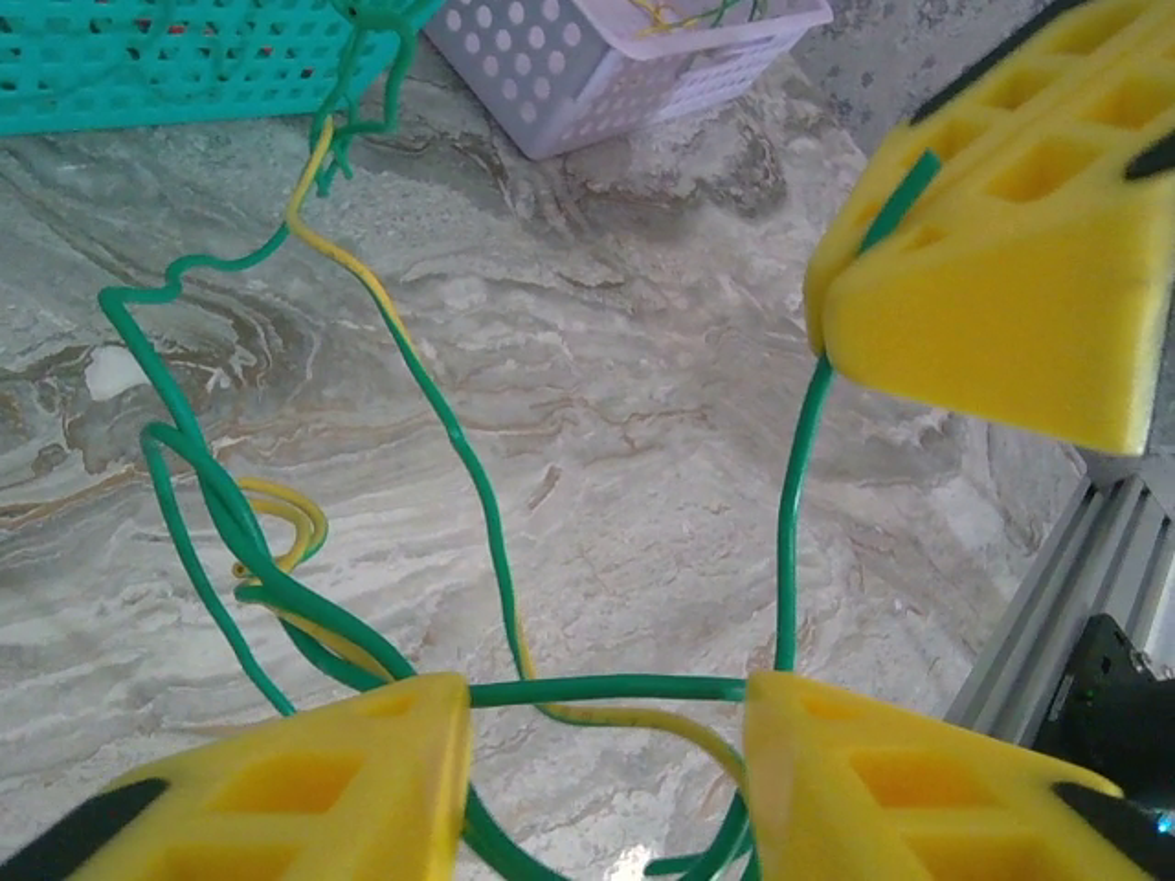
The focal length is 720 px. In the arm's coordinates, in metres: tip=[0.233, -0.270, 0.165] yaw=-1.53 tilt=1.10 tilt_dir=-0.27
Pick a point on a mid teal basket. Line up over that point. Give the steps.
Mid teal basket: at (83, 63)
Spot straight below the gripper: (334, 811)
Error right in the picture ≈ -0.122 m
Error up in the picture ≈ 0.186 m
Picture right, in the arm's axes = (cos(yaw), sin(yaw)) = (cos(-1.53), sin(-1.53)) = (0.041, -0.999)
Picture up, in the arm's axes = (-sin(yaw), cos(yaw)) = (0.999, 0.041)
Move = error right × picture right + error up × picture up = -0.122 × (0.041, -0.999) + 0.186 × (0.999, 0.041) = (0.181, 0.130) m
Target = tip + move = (0.233, -0.270) + (0.181, 0.130) = (0.414, -0.140) m
Distance to move = √(0.181² + 0.130²) = 0.223 m
Lined up before moving (within 0.02 m)? 0.223 ≥ 0.02, so no
